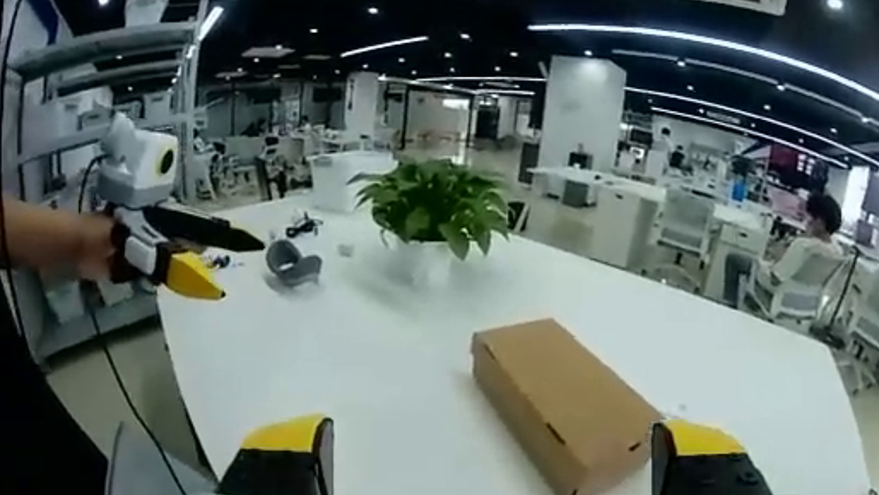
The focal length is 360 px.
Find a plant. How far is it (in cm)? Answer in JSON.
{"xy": [433, 201], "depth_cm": 79.2}
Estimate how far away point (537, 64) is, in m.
5.42
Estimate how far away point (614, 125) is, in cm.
516.1
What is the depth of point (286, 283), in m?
0.80
